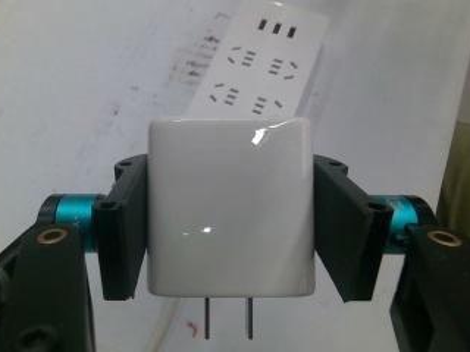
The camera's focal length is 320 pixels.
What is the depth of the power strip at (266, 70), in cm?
29.2
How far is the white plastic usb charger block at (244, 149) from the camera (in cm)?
9.5
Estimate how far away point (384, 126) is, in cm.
28.3
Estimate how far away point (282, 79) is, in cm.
27.6
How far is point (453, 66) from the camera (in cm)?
29.7
